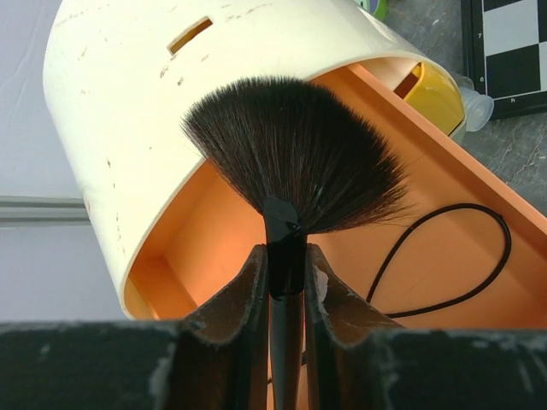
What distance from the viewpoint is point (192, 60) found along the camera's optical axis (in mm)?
154

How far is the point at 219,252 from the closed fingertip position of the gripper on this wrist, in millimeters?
91

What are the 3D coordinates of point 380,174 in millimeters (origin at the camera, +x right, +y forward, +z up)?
(31, 106, 9)

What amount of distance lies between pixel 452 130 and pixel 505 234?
0.109 metres

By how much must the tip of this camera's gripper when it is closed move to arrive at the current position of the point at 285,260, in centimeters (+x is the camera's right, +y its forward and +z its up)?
(-0.2, -2.6, 0.0)

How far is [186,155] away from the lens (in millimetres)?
145

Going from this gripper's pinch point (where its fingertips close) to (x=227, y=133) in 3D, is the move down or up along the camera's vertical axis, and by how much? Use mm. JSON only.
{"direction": "up", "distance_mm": 40}

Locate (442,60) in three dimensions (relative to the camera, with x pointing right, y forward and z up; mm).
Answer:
(148, 316, 127)

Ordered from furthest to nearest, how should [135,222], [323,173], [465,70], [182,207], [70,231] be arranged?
[70,231], [465,70], [182,207], [135,222], [323,173]

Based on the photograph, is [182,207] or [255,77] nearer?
[255,77]

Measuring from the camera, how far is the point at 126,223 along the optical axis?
167 mm

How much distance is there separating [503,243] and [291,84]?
10.3 centimetres

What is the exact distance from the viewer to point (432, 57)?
0.321 metres

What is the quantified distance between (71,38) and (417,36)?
28.0cm

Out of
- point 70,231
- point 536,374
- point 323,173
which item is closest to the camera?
point 536,374

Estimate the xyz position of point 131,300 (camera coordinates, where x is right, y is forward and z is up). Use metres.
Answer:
(-0.080, 0.211, -0.054)

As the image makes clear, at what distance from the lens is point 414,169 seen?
0.156 m

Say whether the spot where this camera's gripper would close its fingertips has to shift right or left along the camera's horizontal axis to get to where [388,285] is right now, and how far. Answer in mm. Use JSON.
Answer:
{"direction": "right", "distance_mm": 48}

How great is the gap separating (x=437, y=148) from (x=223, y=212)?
130 mm

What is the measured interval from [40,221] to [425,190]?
53.5 cm

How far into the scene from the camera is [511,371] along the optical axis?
0.030 metres

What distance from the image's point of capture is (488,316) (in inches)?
5.69

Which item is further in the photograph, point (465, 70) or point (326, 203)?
point (465, 70)

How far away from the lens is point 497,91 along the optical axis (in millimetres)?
274

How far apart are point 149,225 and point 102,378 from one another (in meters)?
0.129

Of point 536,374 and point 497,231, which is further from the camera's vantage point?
point 497,231

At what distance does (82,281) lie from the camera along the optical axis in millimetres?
506
